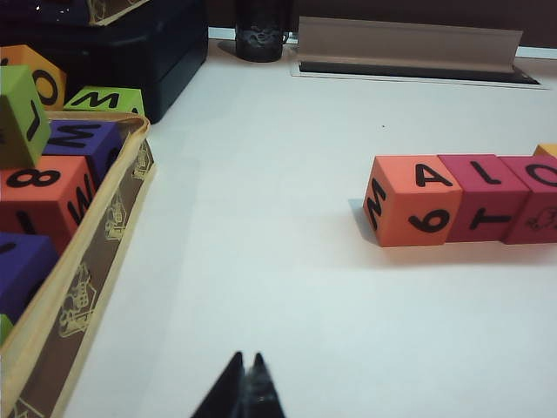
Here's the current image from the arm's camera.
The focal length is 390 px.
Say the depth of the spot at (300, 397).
Looks like 209 mm.
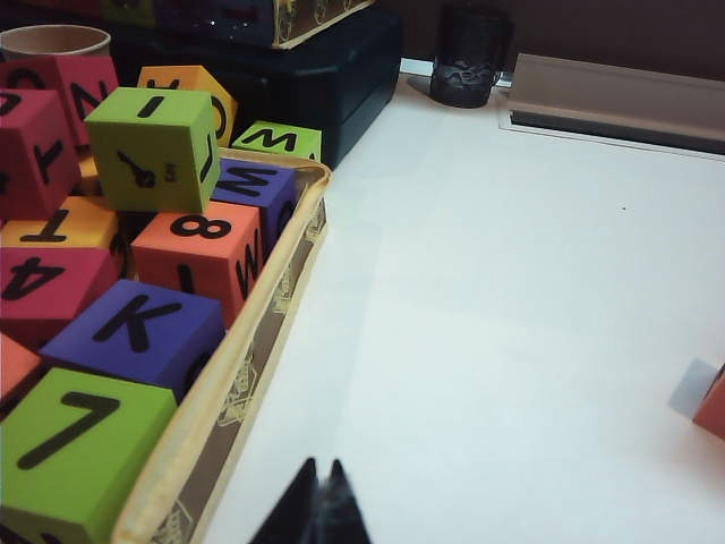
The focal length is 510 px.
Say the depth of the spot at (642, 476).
Looks like 239 mm.
